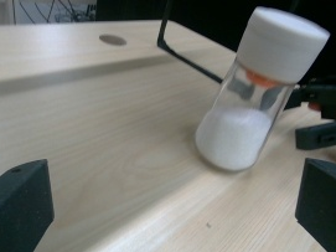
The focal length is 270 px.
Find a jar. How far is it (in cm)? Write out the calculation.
Pixel: (255, 100)
Edges: (226, 75), (284, 104)
Size in the image = √((284 - 226)² + (104 - 75)²) = 65 px
Physical size ≈ 4.9 cm
Depth = focal length × physical size / size in the image = 270 × 4.9 / 65 = 20.4 cm
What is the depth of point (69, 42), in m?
0.367
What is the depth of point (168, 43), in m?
0.461
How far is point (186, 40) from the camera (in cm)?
50.9
